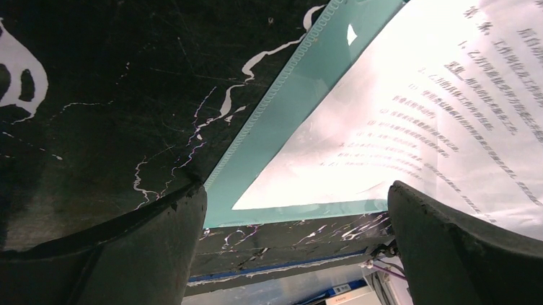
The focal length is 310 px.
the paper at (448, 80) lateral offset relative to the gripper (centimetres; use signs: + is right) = +6.8
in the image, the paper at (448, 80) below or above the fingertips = above
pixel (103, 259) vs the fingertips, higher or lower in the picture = lower
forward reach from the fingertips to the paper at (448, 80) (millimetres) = 28
